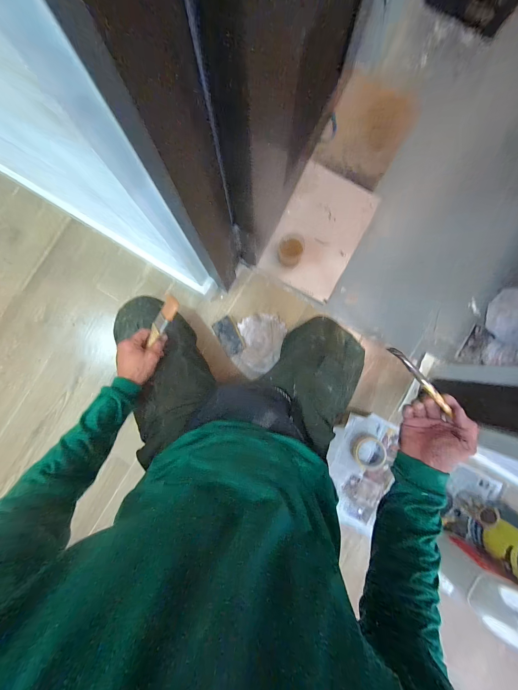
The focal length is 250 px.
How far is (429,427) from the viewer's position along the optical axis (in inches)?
15.21

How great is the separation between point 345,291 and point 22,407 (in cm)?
109.5

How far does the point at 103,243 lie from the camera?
794mm

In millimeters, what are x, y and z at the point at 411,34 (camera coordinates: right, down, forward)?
(486, -995, 794)

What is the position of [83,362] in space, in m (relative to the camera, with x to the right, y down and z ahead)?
(-0.564, 0.055, 0.796)

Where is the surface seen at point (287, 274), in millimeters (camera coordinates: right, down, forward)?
(93, -226, 797)

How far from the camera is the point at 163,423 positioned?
0.492 meters

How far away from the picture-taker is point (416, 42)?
809mm

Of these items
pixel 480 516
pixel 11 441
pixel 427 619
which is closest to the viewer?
pixel 427 619

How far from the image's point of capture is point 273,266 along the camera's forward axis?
79.7cm

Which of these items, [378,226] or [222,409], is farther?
[378,226]

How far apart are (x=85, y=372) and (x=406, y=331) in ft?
3.430

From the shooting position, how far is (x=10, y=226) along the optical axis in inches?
31.60

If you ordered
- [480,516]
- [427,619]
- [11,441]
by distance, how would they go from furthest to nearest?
1. [11,441]
2. [480,516]
3. [427,619]

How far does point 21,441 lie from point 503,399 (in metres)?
1.395

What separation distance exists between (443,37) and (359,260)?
0.806 meters

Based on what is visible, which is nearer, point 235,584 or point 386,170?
point 235,584

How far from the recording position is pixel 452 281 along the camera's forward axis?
0.798 m

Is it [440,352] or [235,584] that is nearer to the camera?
[235,584]

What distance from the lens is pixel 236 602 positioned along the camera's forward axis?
0.326 meters

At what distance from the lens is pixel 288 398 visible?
51.6 centimetres

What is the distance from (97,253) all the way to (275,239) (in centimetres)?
56.6

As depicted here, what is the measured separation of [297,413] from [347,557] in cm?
58.0
